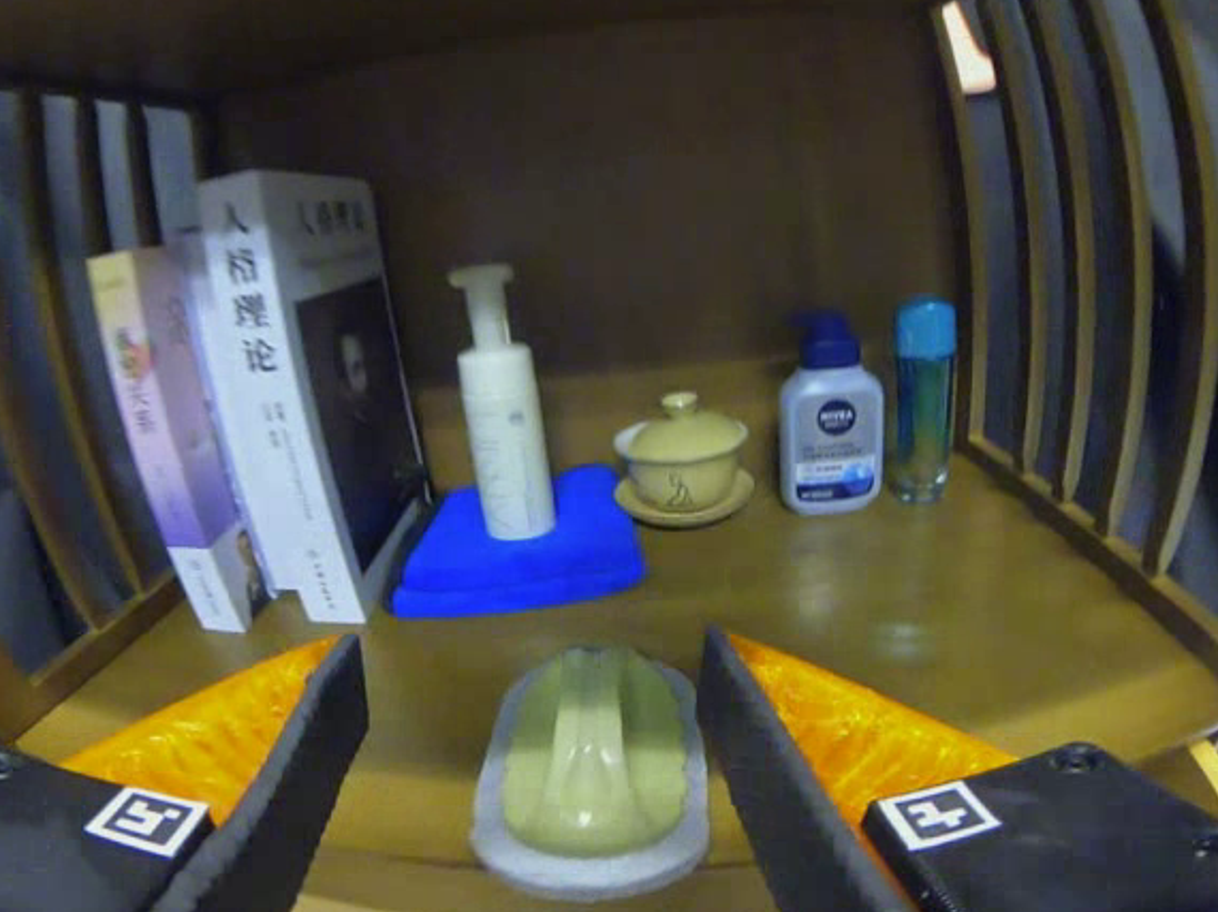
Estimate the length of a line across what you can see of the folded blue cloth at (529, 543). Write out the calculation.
Real size: about 13.0 cm
Endpoints: (403, 569), (631, 523)
Size in the image = sqrt((631 - 403)^2 + (569 - 523)^2) = 233 px
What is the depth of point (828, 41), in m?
0.409
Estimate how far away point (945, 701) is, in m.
0.217
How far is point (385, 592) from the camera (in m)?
0.371
